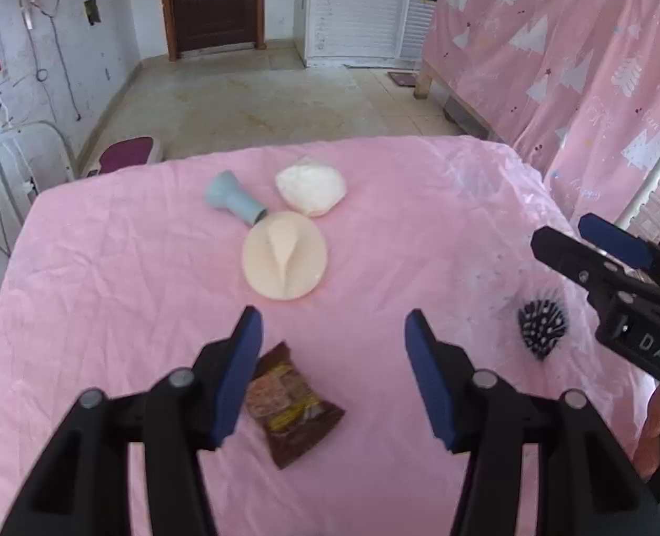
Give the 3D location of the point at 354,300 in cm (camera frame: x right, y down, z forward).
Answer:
(1.6, 2.2, 21.8)

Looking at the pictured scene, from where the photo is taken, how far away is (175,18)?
1.92m

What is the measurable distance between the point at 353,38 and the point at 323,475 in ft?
8.62

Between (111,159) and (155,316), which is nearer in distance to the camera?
(155,316)

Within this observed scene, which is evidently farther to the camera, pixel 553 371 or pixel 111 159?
pixel 111 159

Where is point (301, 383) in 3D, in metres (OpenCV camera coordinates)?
(-0.015, 0.063, 0.169)

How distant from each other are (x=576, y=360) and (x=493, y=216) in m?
0.15

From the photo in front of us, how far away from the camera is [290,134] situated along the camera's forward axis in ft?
5.22

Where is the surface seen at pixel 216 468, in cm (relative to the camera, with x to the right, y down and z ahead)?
(-6.3, 11.3, 14.8)

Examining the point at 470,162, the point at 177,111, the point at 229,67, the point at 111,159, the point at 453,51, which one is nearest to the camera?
the point at 470,162

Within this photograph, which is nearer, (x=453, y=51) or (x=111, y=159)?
(x=111, y=159)

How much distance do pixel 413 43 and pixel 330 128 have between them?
133.8 centimetres

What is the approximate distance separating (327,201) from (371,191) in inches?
1.96

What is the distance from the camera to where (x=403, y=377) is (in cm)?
18.7

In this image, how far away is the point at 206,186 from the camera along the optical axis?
0.27 m

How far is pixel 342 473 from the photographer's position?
0.500ft

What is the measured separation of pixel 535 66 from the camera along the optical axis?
1.01m

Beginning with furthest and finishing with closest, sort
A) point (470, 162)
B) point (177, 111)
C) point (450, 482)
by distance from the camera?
point (177, 111) > point (470, 162) > point (450, 482)

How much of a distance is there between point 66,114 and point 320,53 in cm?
183.8

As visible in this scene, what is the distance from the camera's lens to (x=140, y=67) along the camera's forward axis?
208.3cm

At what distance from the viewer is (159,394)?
6.9 centimetres

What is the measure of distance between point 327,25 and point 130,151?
167.2 centimetres

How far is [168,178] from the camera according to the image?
0.892 feet
